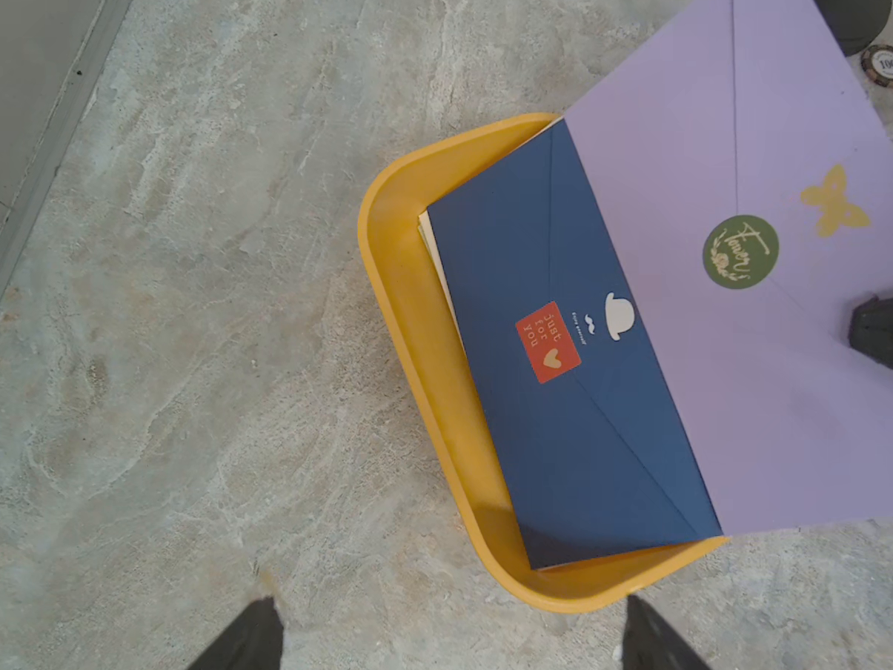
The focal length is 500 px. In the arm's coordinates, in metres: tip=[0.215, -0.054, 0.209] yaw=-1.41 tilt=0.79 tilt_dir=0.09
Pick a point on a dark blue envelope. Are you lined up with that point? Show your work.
Dark blue envelope: at (555, 409)
Where the gripper would land if it went straight down: (427, 543)
Error right in the image ≈ 0.073 m
Error up in the image ≈ 0.068 m
Image right, in the arm's axes = (cos(yaw), sin(yaw)) = (cos(-1.41), sin(-1.41)) = (0.160, -0.987)
Image up, in the arm's axes = (-sin(yaw), cos(yaw)) = (0.987, 0.160)
Move = error right × image right + error up × image up = 0.073 × (0.160, -0.987) + 0.068 × (0.987, 0.160) = (0.079, -0.061) m
Target = tip + move = (0.215, -0.054) + (0.079, -0.061) = (0.294, -0.115) m
Distance to move = √(0.079² + (-0.061)²) = 0.100 m
Lined up (within 0.02 m)? 0.100 ≥ 0.02, so no
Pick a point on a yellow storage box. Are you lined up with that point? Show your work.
Yellow storage box: at (414, 365)
Where the gripper would land if it went straight down: (427, 543)
Error right in the image ≈ -0.009 m
Error up in the image ≈ 0.088 m
Image right, in the arm's axes = (cos(yaw), sin(yaw)) = (cos(-1.41), sin(-1.41)) = (0.160, -0.987)
Image up, in the arm's axes = (-sin(yaw), cos(yaw)) = (0.987, 0.160)
Move = error right × image right + error up × image up = -0.009 × (0.160, -0.987) + 0.088 × (0.987, 0.160) = (0.085, 0.023) m
Target = tip + move = (0.215, -0.054) + (0.085, 0.023) = (0.300, -0.031) m
Distance to move = √(0.085² + 0.023²) = 0.088 m
Lined up (within 0.02 m)? 0.088 ≥ 0.02, so no
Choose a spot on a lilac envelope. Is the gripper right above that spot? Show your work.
Lilac envelope: at (762, 239)
Where the gripper would land if it went straight down: (427, 543)
Error right in the image ≈ 0.145 m
Error up in the image ≈ 0.124 m
Image right, in the arm's axes = (cos(yaw), sin(yaw)) = (cos(-1.41), sin(-1.41)) = (0.160, -0.987)
Image up, in the arm's axes = (-sin(yaw), cos(yaw)) = (0.987, 0.160)
Move = error right × image right + error up × image up = 0.145 × (0.160, -0.987) + 0.124 × (0.987, 0.160) = (0.146, -0.123) m
Target = tip + move = (0.215, -0.054) + (0.146, -0.123) = (0.361, -0.177) m
Distance to move = √(0.146² + (-0.123)²) = 0.191 m
Lined up (within 0.02 m)? 0.191 ≥ 0.02, so no
